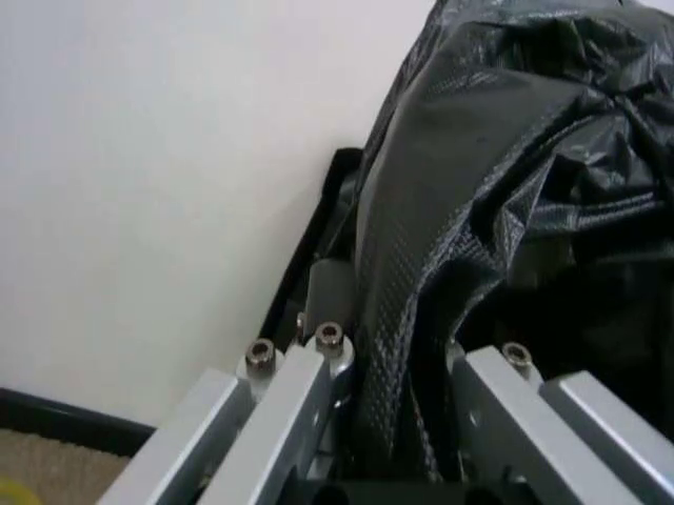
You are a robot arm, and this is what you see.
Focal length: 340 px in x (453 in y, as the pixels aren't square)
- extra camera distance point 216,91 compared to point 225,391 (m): 0.286
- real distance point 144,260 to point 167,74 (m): 0.169
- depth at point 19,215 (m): 0.362
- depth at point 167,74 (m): 0.347
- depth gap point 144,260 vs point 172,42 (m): 0.075
